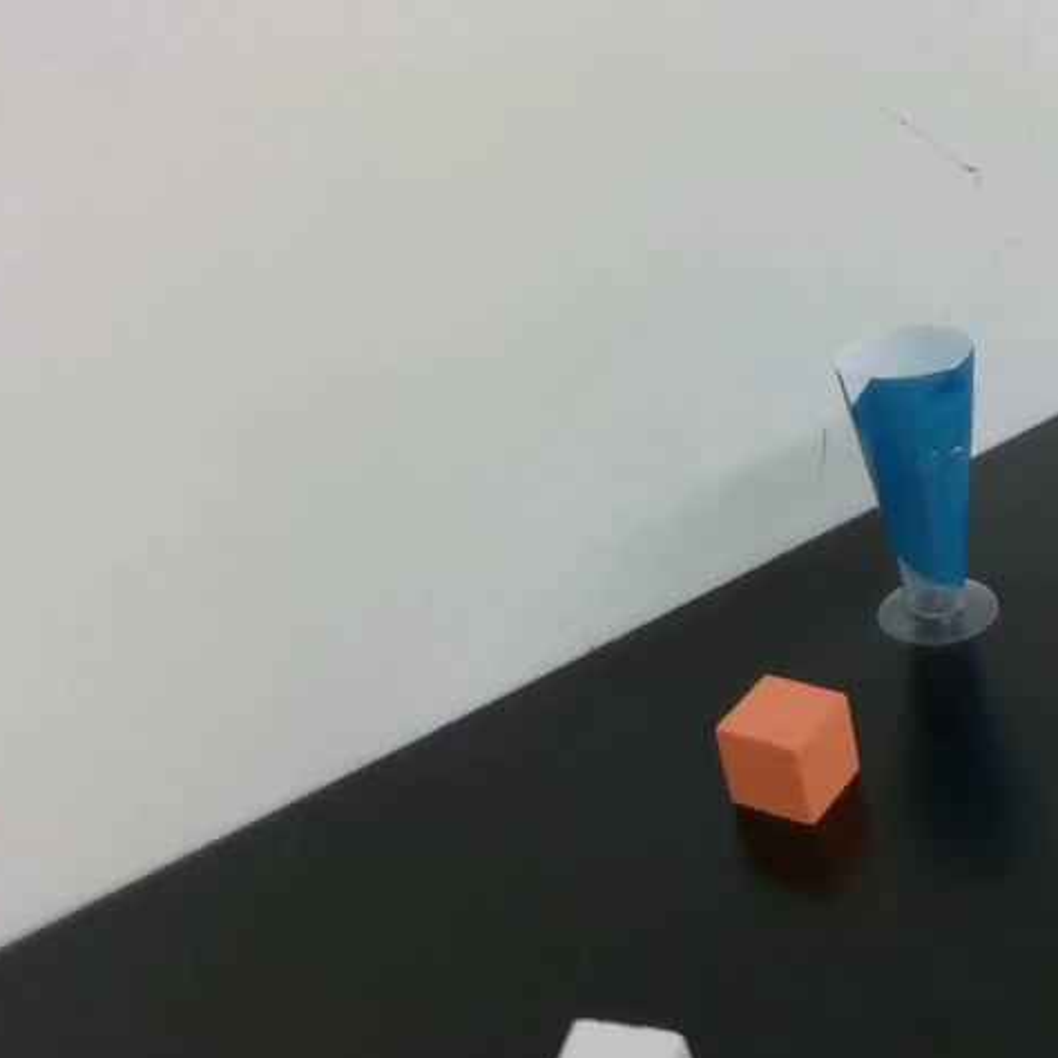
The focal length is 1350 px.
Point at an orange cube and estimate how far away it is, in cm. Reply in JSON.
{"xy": [784, 742], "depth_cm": 50.6}
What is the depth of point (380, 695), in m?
0.612
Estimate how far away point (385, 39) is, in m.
0.523
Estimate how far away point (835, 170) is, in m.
0.664
